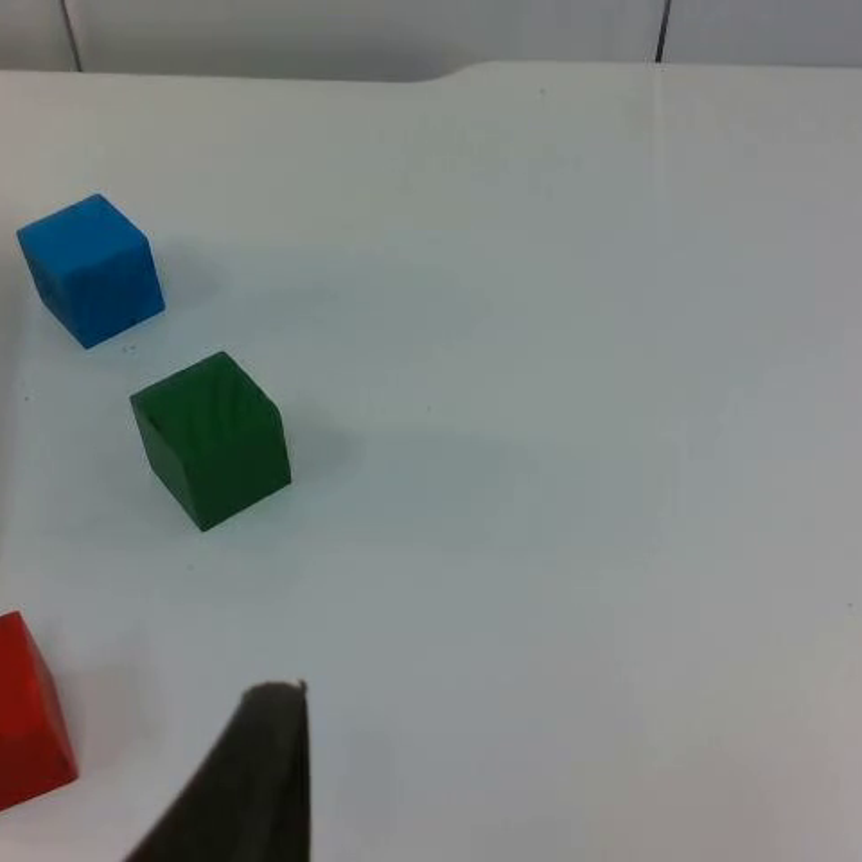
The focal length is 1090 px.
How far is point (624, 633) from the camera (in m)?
0.449
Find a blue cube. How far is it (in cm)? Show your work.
Pixel: (90, 259)
Edges: (66, 209), (122, 330)
Size in the image = sqrt((122 - 66)^2 + (330 - 209)^2) = 133 px
Physical size: about 6.7 cm
Distance from the camera = focal length * physical size / size in the image = 1090 * 6.7 / 133 = 54.9 cm
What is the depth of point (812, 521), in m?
0.480
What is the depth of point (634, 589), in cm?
46.2
